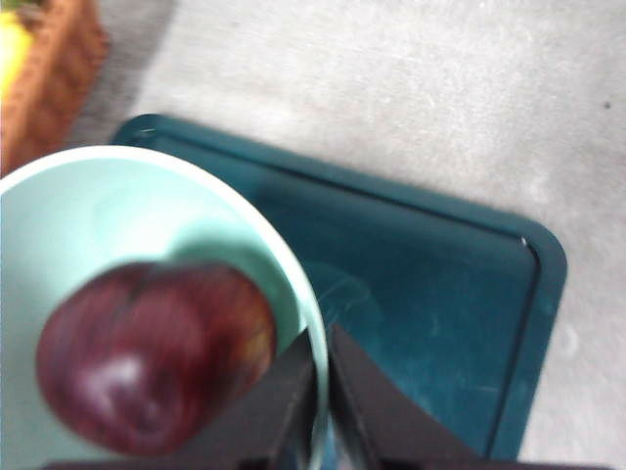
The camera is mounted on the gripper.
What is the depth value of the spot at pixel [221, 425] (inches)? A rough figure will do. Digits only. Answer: 3
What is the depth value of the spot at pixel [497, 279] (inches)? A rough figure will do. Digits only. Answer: 9
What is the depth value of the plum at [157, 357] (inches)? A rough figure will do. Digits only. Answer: 4
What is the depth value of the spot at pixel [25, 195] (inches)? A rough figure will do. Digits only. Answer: 5
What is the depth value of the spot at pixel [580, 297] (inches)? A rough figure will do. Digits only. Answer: 9
